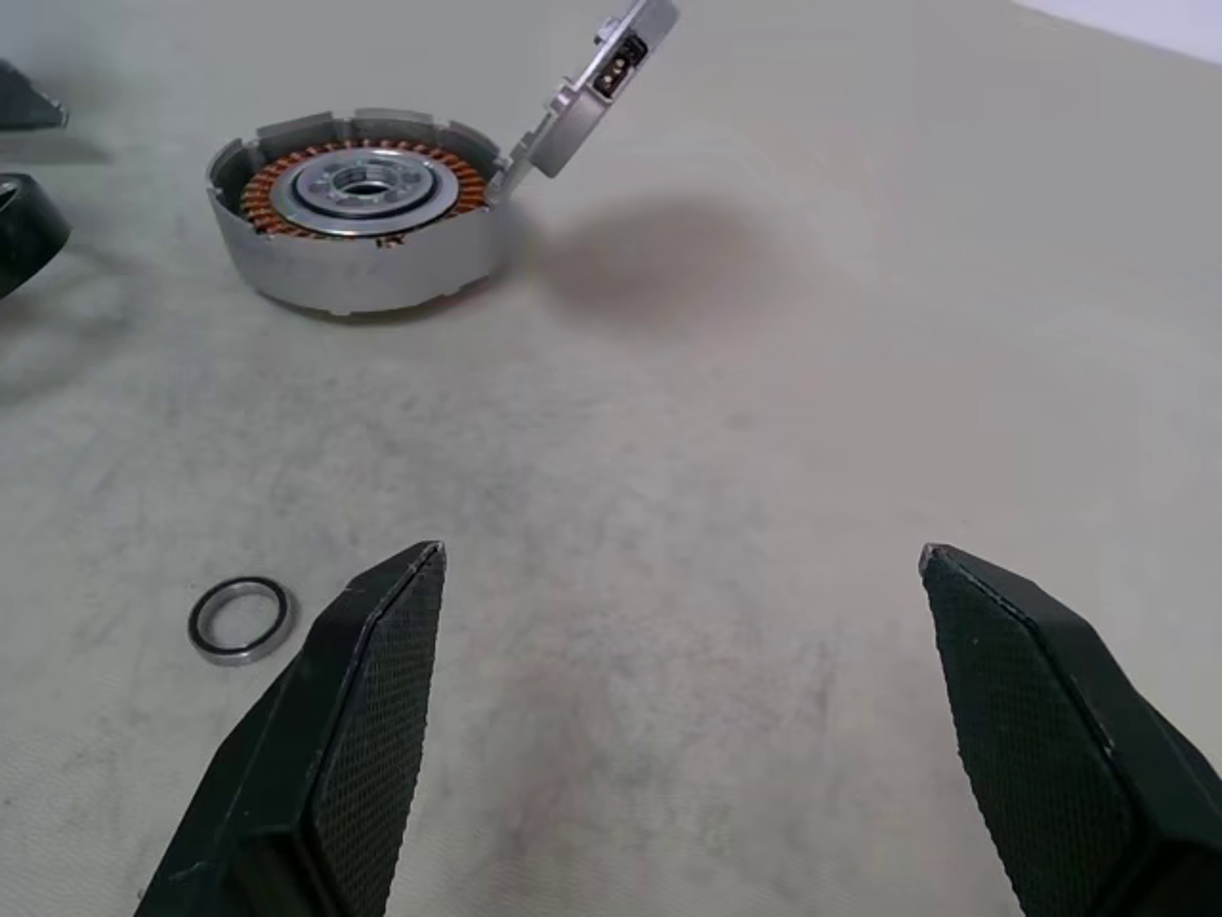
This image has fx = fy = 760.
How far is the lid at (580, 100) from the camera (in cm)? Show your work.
Real span ≈ 1.2 cm
Opposite edges: (562, 86), (603, 117)
Apparent span = √((603 − 562)² + (117 − 86)²) = 51 px
Depth = focal length × real span / apparent span = 760 × 1.2 / 51 = 17.9 cm
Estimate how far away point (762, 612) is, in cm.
15.9
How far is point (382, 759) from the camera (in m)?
0.077
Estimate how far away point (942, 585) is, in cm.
9.8
